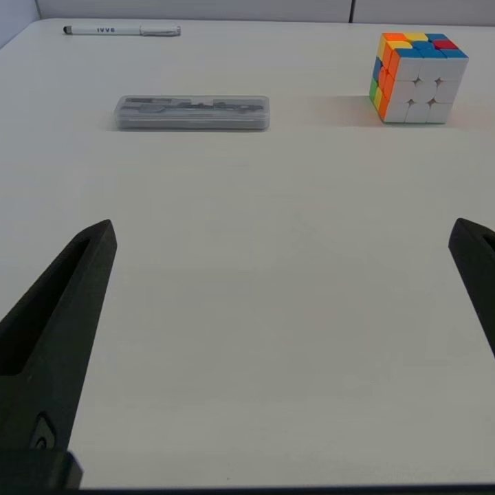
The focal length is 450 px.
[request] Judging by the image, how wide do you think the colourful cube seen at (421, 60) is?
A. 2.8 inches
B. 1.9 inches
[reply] A. 2.8 inches
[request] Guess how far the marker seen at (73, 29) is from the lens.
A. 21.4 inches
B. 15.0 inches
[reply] A. 21.4 inches
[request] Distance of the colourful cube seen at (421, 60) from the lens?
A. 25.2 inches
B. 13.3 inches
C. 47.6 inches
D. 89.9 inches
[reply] B. 13.3 inches
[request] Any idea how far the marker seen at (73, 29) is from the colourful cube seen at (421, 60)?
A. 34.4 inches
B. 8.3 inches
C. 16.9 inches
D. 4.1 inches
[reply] C. 16.9 inches
